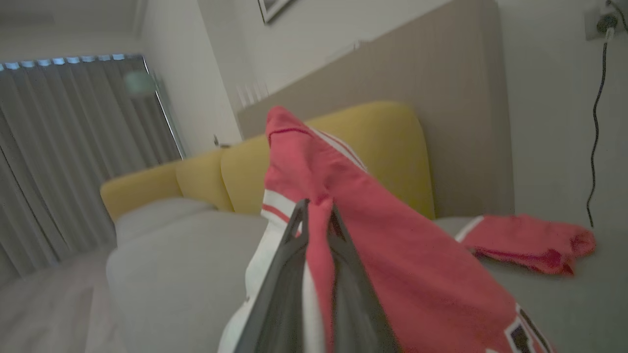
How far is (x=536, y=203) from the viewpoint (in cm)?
86.9

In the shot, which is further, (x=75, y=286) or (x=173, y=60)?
(x=173, y=60)

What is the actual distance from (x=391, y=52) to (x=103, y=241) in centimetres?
350.4

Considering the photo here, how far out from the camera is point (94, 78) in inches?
104.66

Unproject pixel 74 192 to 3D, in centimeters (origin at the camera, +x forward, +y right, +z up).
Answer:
(255.7, -266.6, -5.6)

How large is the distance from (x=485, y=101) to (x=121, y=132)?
358.6cm

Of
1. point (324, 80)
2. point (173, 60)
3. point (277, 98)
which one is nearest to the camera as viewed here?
point (324, 80)

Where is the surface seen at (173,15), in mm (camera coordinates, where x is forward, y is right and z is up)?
(1906, -1152, 1420)

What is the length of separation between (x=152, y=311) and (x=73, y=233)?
3056 mm

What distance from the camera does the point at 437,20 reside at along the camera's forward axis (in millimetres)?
682

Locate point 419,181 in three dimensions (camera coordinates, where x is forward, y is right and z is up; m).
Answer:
(0.763, 0.336, 0.018)

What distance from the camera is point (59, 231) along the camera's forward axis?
2.47 m

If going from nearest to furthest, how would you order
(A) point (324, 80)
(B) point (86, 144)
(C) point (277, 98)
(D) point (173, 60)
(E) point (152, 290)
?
1. (E) point (152, 290)
2. (A) point (324, 80)
3. (C) point (277, 98)
4. (D) point (173, 60)
5. (B) point (86, 144)

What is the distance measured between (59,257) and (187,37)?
2.69 metres

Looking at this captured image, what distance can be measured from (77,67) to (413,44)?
3.60m

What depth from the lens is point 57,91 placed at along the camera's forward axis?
2453mm

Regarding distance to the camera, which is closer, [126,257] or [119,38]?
[126,257]

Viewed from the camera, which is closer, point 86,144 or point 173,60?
point 173,60

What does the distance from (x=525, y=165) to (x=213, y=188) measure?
164.0 centimetres

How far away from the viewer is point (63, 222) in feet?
8.17

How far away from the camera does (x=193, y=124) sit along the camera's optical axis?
243.2cm

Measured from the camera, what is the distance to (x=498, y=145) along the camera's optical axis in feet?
2.36

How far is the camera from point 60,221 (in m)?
2.47
